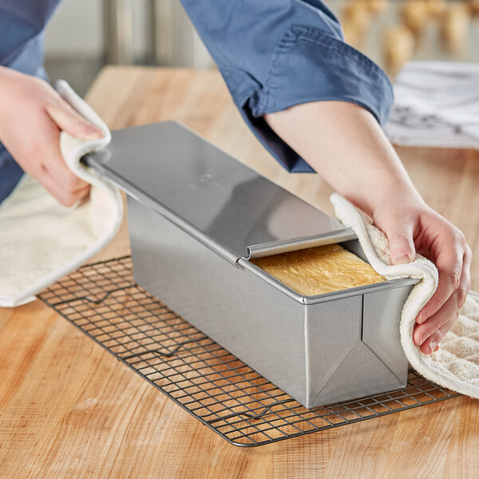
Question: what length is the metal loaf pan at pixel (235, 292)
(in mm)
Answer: 314 millimetres

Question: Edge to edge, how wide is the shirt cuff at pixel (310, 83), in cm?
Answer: 13.7 centimetres

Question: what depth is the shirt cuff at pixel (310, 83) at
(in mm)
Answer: 1204 millimetres

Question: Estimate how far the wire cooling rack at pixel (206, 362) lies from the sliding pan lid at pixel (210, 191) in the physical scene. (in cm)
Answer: 15.8 centimetres

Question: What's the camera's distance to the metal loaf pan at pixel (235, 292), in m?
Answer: 1.055 metres

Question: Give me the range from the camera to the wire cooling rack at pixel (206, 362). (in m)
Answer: 1.089 metres

